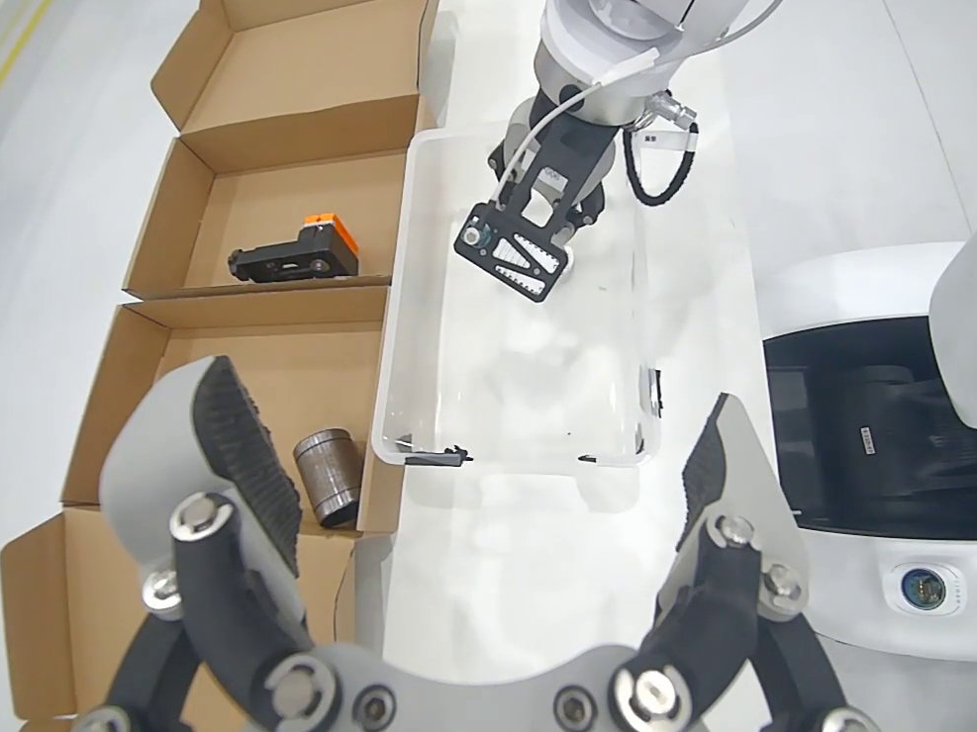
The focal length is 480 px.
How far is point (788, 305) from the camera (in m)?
0.702
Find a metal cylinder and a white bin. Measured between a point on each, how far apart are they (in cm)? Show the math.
Metal cylinder: pixel (328, 460), depth ~ 39.5 cm
White bin: pixel (513, 381), depth ~ 43.2 cm
Offset across the image ~ 17.0 cm
Depth offset = 43.2 - 39.5 = 3.7 cm
Straight-line distance = sqrt(offset across the image**2 + depth offset**2) = sqrt(17.0**2 + 3.7**2) = 17.4 cm
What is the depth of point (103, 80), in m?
1.909
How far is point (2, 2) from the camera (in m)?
2.300
